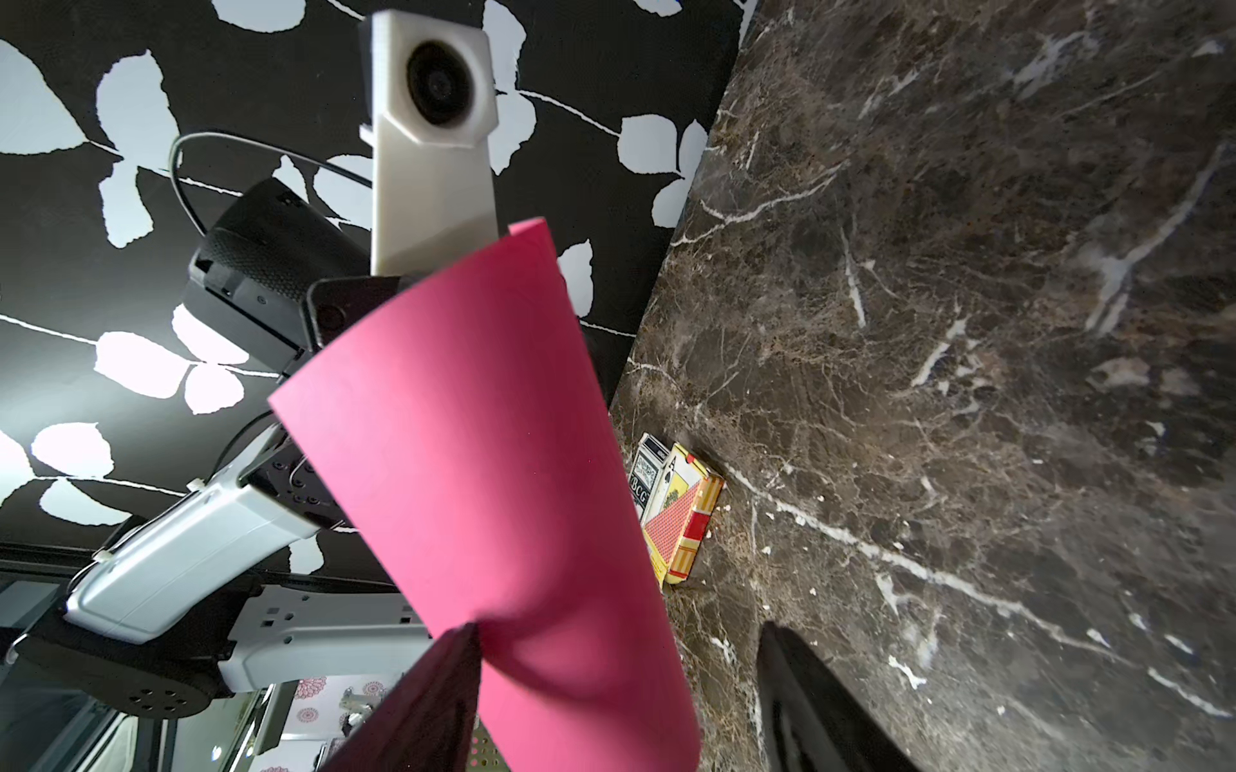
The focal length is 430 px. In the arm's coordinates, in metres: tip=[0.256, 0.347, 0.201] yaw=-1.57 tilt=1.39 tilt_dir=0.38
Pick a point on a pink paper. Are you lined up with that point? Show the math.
Pink paper: at (444, 416)
Spot straight below the gripper: (1075, 705)
Offset right in the image ~ 0.024 m (measured parallel to the ground, though from here the point appears left of the landing spot)
Offset up in the image ~ 0.025 m
Image right, in the arm's axes = (cos(yaw), sin(yaw)) = (cos(-1.57), sin(-1.57)) = (0.001, -1.000)
Image up, in the arm's axes = (-sin(yaw), cos(yaw)) = (1.000, 0.001)
Move = offset right * image right + offset up * image up = 0.024 * (0.001, -1.000) + 0.025 * (1.000, 0.001) = (0.025, -0.024) m
Goal = tip + move = (0.256, 0.347) + (0.025, -0.024) = (0.281, 0.323) m
Length of the move = sqrt(0.025**2 + (-0.024)**2) = 0.035 m
Lined up (within 0.02 m)? 0.035 >= 0.02, so no
